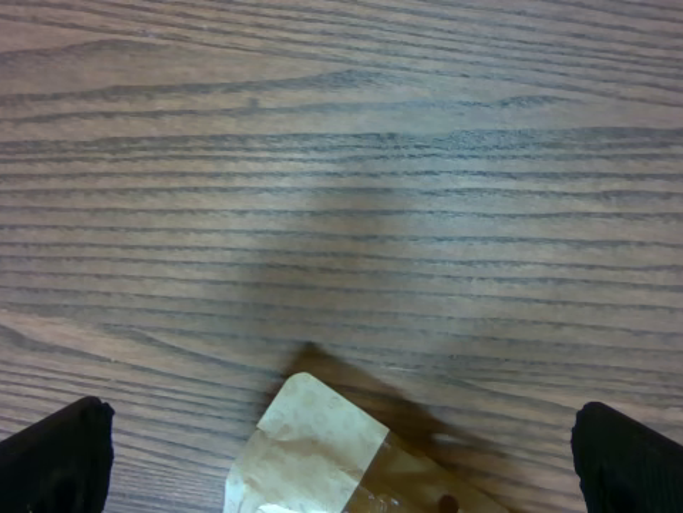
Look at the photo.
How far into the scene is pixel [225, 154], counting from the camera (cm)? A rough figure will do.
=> The depth is 19 cm.
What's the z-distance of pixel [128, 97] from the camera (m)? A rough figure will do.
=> Around 0.19 m.
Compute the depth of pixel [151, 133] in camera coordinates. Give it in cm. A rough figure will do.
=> It's 19 cm away.
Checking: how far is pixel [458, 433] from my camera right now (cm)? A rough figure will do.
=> Estimated at 19 cm.
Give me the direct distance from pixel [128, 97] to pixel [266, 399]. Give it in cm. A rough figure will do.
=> Close to 14 cm.
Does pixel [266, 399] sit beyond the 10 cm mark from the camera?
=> Yes
